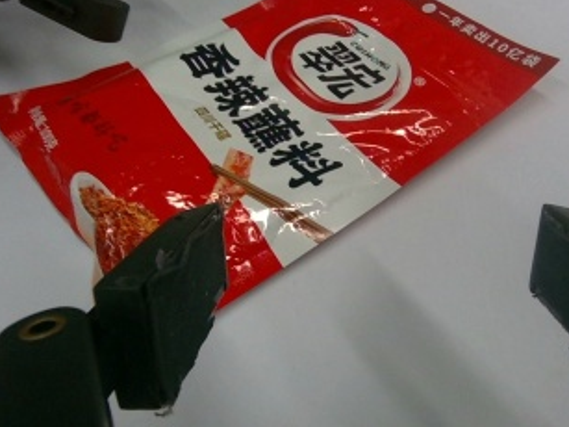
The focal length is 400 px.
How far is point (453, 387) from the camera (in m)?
0.133
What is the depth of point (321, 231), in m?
0.157
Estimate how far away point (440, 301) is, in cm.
14.8
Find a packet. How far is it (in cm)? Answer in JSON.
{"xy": [286, 117], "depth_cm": 18.9}
